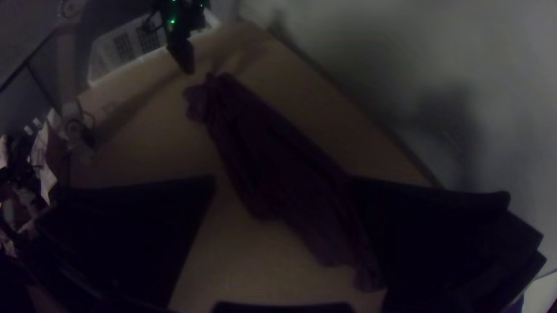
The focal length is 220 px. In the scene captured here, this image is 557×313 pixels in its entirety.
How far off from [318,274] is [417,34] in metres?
0.560

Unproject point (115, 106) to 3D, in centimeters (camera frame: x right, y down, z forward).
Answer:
(-46.7, -12.1, 47.1)

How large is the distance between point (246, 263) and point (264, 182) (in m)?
0.160

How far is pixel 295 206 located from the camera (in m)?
0.398

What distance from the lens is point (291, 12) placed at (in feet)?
2.269

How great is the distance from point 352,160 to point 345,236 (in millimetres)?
171

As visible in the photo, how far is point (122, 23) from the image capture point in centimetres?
66.4

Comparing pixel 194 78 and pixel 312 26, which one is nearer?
pixel 194 78

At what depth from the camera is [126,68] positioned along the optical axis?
1.772ft

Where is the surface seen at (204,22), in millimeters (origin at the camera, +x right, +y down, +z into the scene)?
(-192, -329, 443)

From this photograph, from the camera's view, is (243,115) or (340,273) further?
(243,115)

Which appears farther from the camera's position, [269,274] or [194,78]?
[194,78]

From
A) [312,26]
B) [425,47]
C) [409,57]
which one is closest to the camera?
[425,47]

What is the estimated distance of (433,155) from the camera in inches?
20.01

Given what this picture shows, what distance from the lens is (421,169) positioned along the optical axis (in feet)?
1.858

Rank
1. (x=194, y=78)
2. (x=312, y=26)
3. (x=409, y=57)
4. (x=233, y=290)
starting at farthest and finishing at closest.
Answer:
(x=312, y=26) > (x=194, y=78) > (x=409, y=57) > (x=233, y=290)

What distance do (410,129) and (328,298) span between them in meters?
0.496

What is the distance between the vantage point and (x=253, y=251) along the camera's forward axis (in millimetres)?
353

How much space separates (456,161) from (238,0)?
4.079 ft

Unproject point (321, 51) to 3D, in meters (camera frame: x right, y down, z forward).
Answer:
(0.151, -0.366, 0.679)

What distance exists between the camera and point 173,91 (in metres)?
0.512

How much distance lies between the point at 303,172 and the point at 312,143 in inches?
2.95

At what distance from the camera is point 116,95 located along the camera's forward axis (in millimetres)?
491
